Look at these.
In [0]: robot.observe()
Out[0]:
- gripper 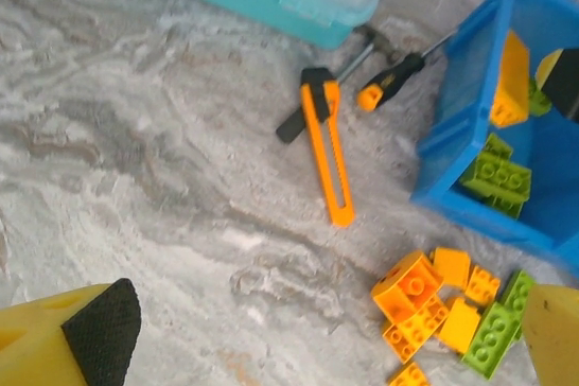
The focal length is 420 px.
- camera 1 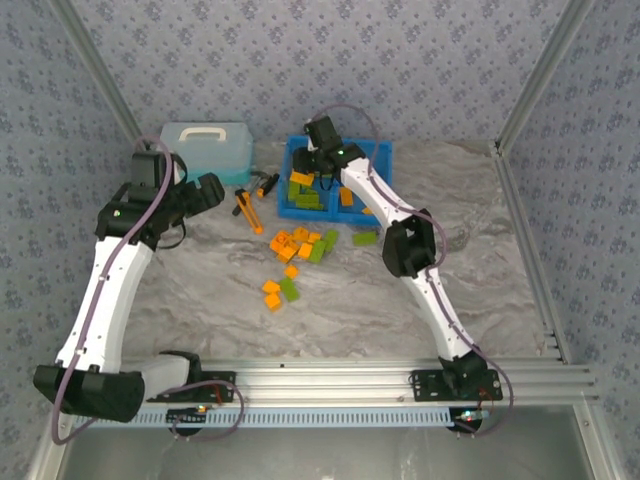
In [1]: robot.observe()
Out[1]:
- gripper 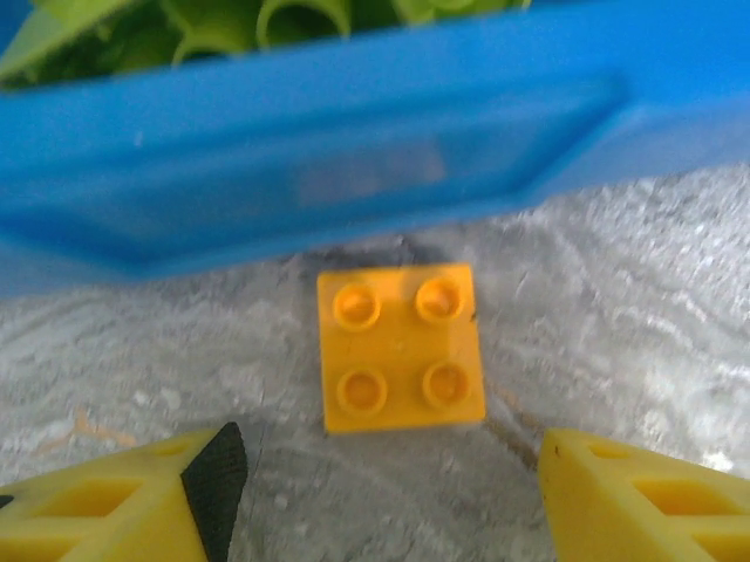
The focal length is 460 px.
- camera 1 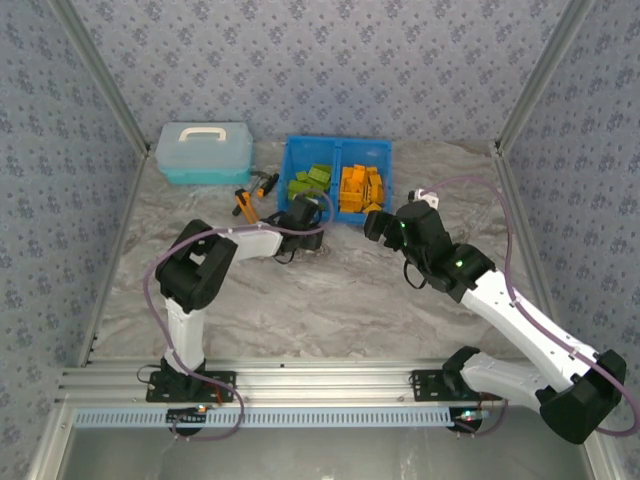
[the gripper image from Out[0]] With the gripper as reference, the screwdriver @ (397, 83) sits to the right.
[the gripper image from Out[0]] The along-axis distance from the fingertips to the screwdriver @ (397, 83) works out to 35.4 cm.
